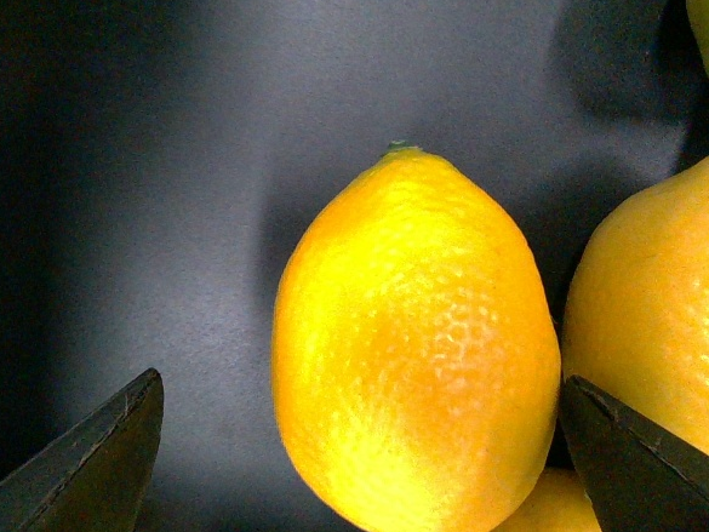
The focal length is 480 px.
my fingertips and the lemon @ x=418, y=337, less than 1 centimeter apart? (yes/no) No
